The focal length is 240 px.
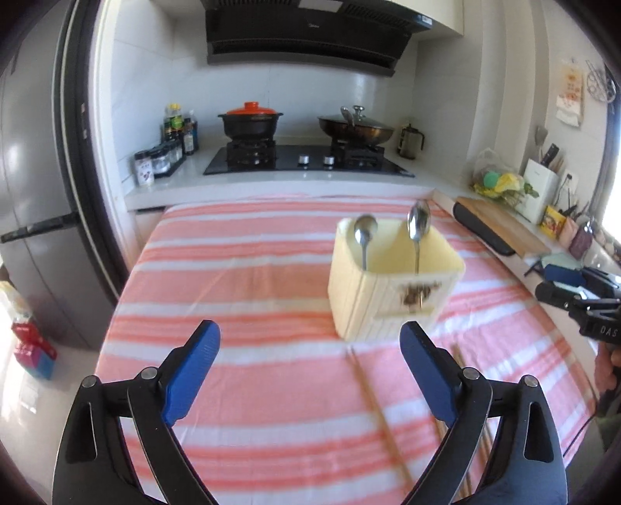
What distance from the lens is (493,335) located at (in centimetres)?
31.6

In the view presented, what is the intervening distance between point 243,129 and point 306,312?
0.698 meters

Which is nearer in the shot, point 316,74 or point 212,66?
point 212,66

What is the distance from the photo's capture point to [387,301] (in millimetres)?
265

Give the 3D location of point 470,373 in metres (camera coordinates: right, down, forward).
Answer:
(0.060, 0.043, 0.066)

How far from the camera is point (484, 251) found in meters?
0.534

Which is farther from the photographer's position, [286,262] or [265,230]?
[265,230]

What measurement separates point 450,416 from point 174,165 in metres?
0.946

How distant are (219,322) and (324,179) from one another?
20.27 inches

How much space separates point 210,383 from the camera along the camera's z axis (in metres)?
0.244

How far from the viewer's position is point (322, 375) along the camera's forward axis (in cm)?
27.0

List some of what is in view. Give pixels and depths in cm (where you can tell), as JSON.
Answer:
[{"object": "striped cloth", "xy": [232, 280], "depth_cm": 39.0}, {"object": "cream ribbed utensil holder", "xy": [380, 299], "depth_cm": 26.2}, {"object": "stove", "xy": [306, 159], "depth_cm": 75.3}, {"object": "fridge", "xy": [35, 194]}]

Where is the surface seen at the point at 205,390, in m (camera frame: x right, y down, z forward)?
(-0.124, 0.160, 0.235)

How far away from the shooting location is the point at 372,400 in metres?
0.244

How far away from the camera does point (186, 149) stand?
0.893 metres

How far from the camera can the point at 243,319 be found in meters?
0.328

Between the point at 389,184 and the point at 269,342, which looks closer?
the point at 269,342

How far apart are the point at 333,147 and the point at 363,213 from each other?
0.481 meters
